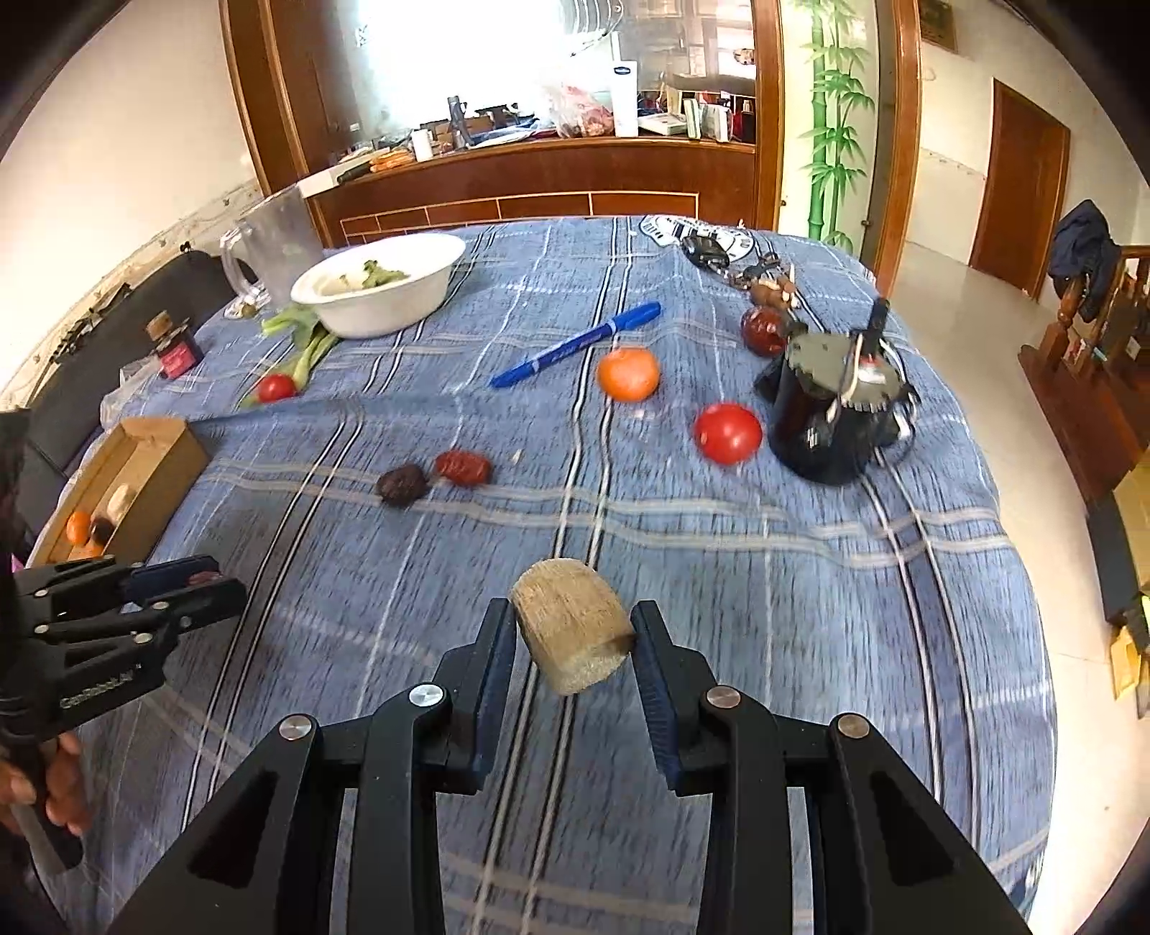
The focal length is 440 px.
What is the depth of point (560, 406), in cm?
24.0
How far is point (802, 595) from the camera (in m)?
0.154
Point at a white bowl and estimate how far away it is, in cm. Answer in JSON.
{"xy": [365, 313], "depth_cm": 28.9}
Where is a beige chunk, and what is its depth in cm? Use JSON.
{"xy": [576, 631], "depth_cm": 10.6}
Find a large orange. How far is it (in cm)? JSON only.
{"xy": [629, 371], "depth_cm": 22.5}
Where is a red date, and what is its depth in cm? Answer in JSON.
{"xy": [465, 469], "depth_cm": 20.6}
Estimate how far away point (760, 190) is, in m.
0.597
